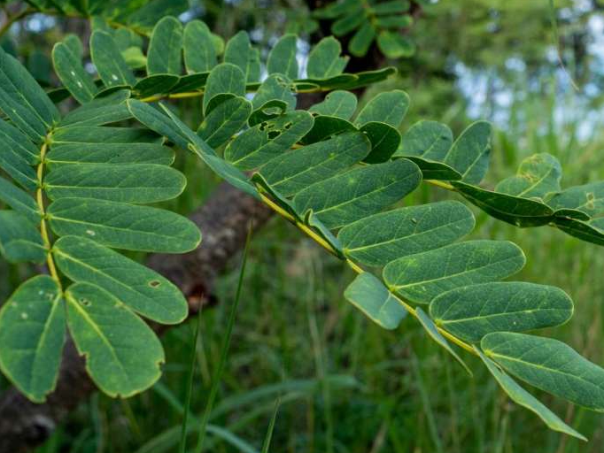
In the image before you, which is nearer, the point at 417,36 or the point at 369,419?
the point at 369,419

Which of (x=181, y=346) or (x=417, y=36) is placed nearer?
(x=181, y=346)

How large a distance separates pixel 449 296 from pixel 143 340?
6.3 inches

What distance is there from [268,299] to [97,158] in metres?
1.35

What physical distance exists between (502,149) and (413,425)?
107 cm

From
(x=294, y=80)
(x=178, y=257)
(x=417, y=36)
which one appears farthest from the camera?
(x=417, y=36)

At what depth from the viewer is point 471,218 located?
0.43 m

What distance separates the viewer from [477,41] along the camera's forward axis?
5905mm

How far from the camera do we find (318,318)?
1652mm

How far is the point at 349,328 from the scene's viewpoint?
1812mm

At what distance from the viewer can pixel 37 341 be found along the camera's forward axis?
0.31 metres

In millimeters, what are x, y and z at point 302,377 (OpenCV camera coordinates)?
(2, 293, 1619)

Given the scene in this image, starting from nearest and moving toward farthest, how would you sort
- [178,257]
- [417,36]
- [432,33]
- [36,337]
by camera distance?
1. [36,337]
2. [178,257]
3. [417,36]
4. [432,33]

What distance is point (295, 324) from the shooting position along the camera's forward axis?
178 cm

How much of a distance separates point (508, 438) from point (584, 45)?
350 cm

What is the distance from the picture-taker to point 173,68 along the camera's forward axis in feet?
1.90

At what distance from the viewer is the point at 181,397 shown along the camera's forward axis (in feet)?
4.79

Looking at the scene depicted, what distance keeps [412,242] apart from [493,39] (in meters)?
5.79

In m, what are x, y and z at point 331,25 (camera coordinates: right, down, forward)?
(0.04, -0.25, 1.02)

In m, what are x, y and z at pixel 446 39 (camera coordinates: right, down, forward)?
(0.93, -1.20, 5.31)

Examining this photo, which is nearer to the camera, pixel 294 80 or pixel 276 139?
pixel 276 139

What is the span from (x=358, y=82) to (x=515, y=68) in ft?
6.54

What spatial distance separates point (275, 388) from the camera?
51.3 inches
